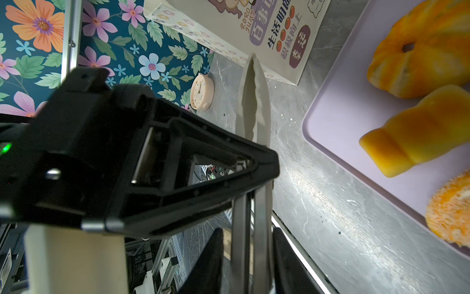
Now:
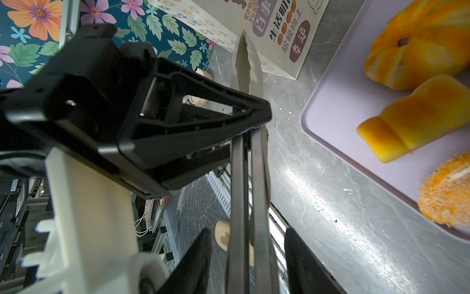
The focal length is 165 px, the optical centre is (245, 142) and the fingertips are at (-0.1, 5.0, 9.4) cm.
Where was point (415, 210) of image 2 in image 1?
[422, 225]
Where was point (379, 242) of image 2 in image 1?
[385, 257]
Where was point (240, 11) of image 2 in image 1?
[237, 21]
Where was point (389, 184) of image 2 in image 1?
[395, 197]
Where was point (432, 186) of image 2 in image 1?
[441, 203]
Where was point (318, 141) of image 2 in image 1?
[321, 150]
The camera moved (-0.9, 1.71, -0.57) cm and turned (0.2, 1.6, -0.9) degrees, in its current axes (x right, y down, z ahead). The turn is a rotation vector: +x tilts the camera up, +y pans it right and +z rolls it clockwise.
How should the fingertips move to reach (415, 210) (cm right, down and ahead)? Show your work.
In image 1: (422, 225)
Lens distortion: small
Without the rotation = (422, 225) rotated by (-0.2, -1.6, 0.9) degrees = (411, 226)
Shift in y = 226 - 210 = 16 px
Pixels from centre = 226 - 142 = 84 px
Depth = (focal length · move down - pixels from centre · move ahead) / shift = (165 · 1.71 - 84 · (-0.57)) / 16 = (282.15 - (-47.88)) / 16 = 330.03 / 16 = 20.6 cm
Right of the camera ≈ 21.1 cm
Down from the camera ≈ 8.0 cm
Offset = (right, down, depth) - fingertips = (21.1, 8.0, 20.6) - (-0.1, 5.0, 9.4) = (21.2, 3.0, 11.2) cm
Between the fingers? no
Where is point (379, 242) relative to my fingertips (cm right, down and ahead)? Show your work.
In image 1: (385, 257)
Lens distortion: small
Without the rotation = (385, 257) rotated by (-0.2, -1.6, 0.9) degrees = (376, 257)
Shift in y = 257 - 242 = 15 px
Pixels from centre = 257 - 142 = 115 px
Depth = (focal length · move down - pixels from centre · move ahead) / shift = (165 · 1.71 - 115 · (-0.57)) / 15 = (282.15 - (-65.55)) / 15 = 347.7 / 15 = 23.2 cm
Right of the camera ≈ 18.8 cm
Down from the camera ≈ 13.3 cm
Offset = (right, down, depth) - fingertips = (18.8, 13.3, 23.2) - (-0.1, 5.0, 9.4) = (18.9, 8.3, 13.8) cm
Between the fingers? no
